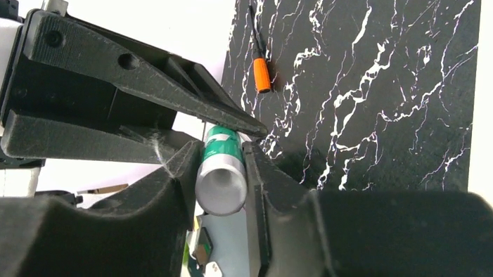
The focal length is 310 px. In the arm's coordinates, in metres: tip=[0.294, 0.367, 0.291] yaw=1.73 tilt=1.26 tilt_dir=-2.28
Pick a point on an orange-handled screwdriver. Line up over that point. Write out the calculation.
Orange-handled screwdriver: pixel (261, 71)
Spot straight below the gripper: (491, 121)
Gap right in the image ~ -0.346 m
Gap up in the image ~ 0.068 m
Image right, in the arm's axes = (cos(yaw), sin(yaw)) = (cos(1.73), sin(1.73)) = (-0.159, 0.987)
Image up, in the arm's axes = (-sin(yaw), cos(yaw)) = (-0.987, -0.159)
Move = gap right * image right + gap up * image up = -0.346 * (-0.159, 0.987) + 0.068 * (-0.987, -0.159) = (-0.012, -0.352) m
New position = tip + move = (0.294, 0.367) + (-0.012, -0.352) = (0.282, 0.015) m
Distance to move = sqrt((-0.012)**2 + (-0.352)**2) = 0.352 m
Lined up to begin with (within 0.02 m)? 0.352 >= 0.02, so no
